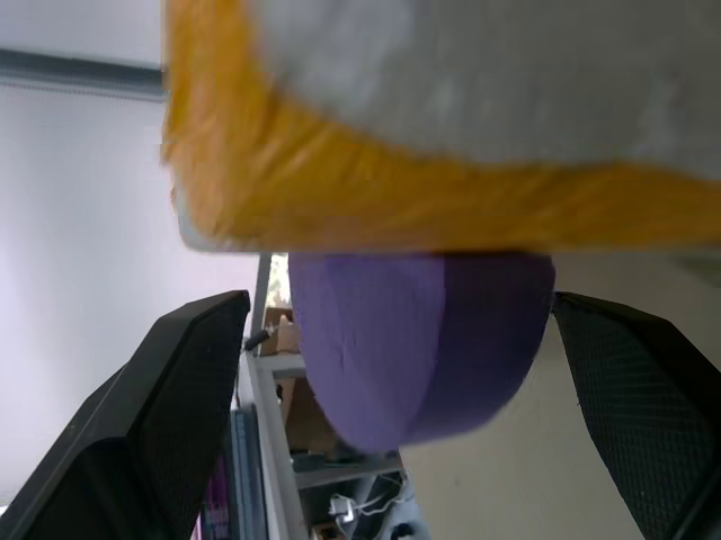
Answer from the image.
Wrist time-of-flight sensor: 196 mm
What's the depth to the purple block at (423,339)?
0.077 metres.
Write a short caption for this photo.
A purple block sits between two black gripper fingers, below a blurry orange and grey object.
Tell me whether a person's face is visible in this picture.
No, there is no face visible in this picture.
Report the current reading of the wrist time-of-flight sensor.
196 mm
How far off is the point at (652,458) from whoever took this picture?
0.068 metres.
From where the camera is, is the point at (674,393) the more distant one compared to the point at (358,368)? Yes or no?
No.
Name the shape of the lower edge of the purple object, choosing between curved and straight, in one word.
Curved
